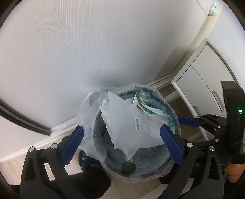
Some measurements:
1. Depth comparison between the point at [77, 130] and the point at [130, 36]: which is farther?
point at [130, 36]
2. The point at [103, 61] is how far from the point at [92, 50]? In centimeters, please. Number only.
5.7
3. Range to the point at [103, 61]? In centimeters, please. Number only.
25.6
